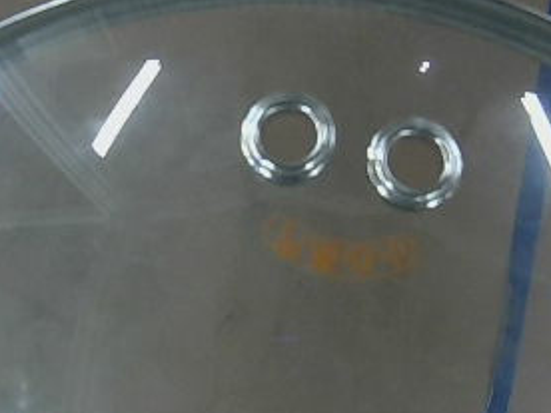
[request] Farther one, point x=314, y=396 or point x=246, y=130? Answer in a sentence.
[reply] I think point x=314, y=396.
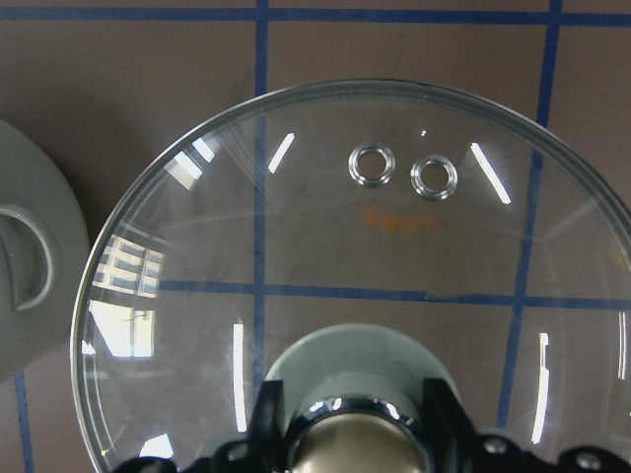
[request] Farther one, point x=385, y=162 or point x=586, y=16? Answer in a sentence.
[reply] I think point x=586, y=16.
